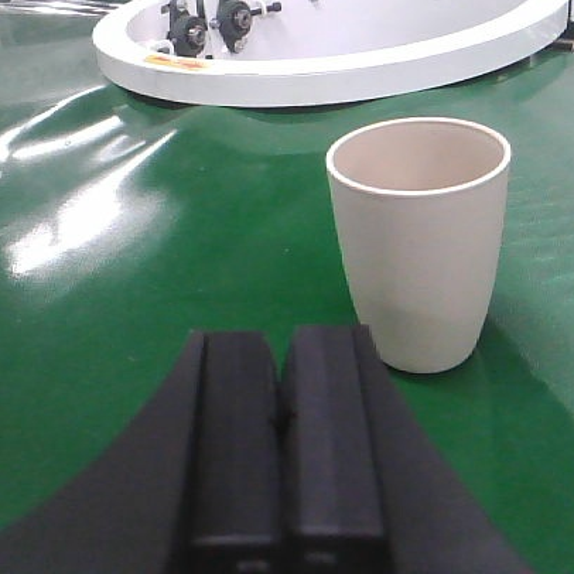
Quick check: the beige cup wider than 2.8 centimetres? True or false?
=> True.
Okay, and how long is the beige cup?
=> Looks like 12 centimetres.
